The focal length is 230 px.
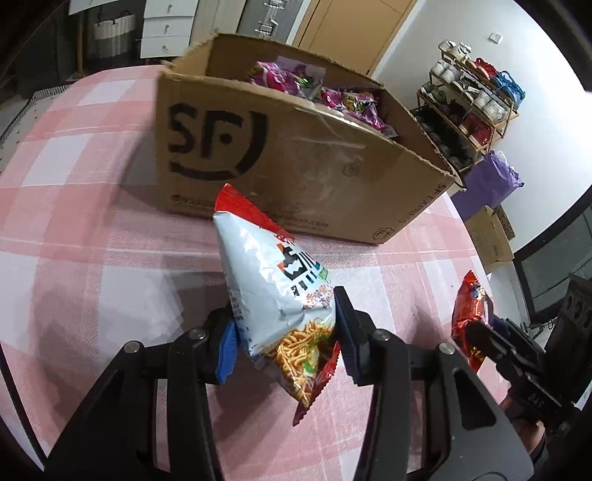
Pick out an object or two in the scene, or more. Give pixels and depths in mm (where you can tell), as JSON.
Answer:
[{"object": "open SF cardboard box", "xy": [296, 167], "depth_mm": 113}, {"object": "pink checked tablecloth", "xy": [93, 259]}, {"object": "shoe rack", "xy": [470, 96]}]

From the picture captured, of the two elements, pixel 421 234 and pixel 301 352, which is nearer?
pixel 301 352

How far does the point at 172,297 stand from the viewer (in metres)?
0.117

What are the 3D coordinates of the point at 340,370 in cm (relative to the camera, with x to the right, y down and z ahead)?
(3.4, 8.9, 12.6)

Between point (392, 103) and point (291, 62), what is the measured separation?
0.100 meters

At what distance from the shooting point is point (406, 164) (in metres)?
0.109

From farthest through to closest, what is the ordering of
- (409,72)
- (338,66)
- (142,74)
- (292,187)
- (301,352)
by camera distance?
(409,72)
(142,74)
(338,66)
(292,187)
(301,352)

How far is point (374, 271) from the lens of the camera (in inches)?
7.01

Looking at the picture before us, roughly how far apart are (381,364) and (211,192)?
4.72 inches

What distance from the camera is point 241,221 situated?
0.086 meters

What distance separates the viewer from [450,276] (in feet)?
0.710

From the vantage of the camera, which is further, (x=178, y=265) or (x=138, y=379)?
(x=178, y=265)

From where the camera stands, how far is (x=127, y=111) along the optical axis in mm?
180

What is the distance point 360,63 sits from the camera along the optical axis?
1.830 meters

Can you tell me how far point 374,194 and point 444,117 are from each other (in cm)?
159.3

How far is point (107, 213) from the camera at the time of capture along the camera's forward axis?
4.89 inches

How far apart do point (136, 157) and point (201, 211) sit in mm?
91

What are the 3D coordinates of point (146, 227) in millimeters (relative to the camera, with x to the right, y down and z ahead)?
(-96, -4, 131)
